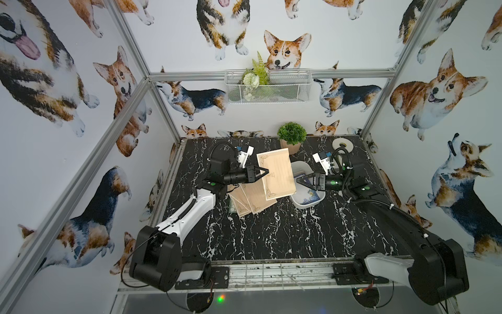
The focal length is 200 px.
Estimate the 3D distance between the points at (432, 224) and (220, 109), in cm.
112.4
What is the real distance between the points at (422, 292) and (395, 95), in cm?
88.1
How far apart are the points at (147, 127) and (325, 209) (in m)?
0.938
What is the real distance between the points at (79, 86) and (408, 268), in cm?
104.5
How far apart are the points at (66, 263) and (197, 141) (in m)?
0.801
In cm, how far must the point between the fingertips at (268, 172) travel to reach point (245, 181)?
10.5
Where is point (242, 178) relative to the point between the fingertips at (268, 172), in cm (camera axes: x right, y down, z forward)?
-9.5, 1.5, -6.5
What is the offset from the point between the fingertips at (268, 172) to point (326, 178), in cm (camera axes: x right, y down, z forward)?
20.6, 1.4, -7.4
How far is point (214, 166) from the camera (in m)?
0.641
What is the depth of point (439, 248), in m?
0.439
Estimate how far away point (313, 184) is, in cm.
67.9
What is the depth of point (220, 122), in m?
1.160
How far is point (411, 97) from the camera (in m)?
0.889
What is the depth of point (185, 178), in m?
1.050
